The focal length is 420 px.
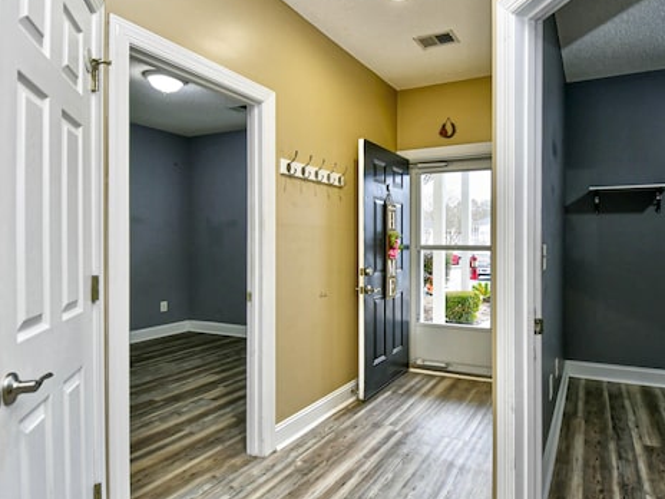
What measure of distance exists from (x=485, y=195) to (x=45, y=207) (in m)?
3.55

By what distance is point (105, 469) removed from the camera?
1.80 metres

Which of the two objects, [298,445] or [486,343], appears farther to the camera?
[486,343]

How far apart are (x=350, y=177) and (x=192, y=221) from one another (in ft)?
11.7

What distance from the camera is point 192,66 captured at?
2.12 meters

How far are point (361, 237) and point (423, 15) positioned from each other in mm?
1654

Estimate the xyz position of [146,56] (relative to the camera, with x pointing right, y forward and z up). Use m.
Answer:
(-0.82, 1.97, 0.87)

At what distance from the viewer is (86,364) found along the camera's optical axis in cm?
168

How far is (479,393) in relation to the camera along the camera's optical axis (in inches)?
140

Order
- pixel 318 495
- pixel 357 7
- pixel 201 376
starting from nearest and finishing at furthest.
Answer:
pixel 318 495 → pixel 357 7 → pixel 201 376

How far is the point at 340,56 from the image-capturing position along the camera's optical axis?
3350 mm

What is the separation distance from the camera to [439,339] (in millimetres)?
4177

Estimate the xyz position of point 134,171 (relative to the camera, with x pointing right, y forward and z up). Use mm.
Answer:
(-2486, 5653, 1002)

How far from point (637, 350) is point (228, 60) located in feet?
13.4

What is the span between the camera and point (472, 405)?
330 cm

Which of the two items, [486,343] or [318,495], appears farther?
[486,343]

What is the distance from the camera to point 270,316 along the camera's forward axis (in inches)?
103

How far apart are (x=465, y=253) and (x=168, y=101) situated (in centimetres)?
358

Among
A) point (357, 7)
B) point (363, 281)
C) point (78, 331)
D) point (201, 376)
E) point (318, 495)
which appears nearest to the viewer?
point (78, 331)

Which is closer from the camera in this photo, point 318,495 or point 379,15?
point 318,495

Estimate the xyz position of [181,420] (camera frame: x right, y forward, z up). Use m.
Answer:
(-1.08, 3.24, -1.24)

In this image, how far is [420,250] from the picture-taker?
168 inches

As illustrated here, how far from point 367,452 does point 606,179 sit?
3207 millimetres
